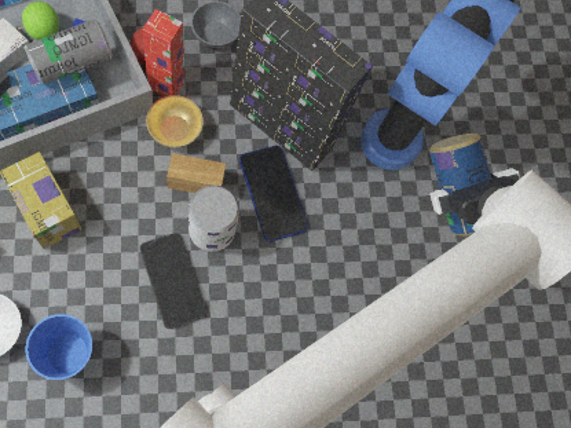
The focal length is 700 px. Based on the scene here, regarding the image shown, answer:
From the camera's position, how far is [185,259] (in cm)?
108.4

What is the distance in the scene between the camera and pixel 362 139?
3.878ft

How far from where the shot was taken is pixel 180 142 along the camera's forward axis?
114.6 cm

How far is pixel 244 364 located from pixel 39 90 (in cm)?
54.3

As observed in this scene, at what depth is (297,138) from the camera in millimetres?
1109

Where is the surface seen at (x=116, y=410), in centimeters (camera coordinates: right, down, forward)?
(-24.8, 28.8, 100.7)

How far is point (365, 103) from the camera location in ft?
4.009

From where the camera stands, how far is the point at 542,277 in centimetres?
67.1

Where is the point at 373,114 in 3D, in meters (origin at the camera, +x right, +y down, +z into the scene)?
(0.147, -0.166, 1.181)

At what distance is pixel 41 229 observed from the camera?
0.997m

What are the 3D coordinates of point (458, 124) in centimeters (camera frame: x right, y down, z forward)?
(30.0, -15.5, 123.3)

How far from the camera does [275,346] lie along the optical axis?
3.507 feet

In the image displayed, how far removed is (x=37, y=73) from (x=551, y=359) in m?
0.916

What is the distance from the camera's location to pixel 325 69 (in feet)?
3.005
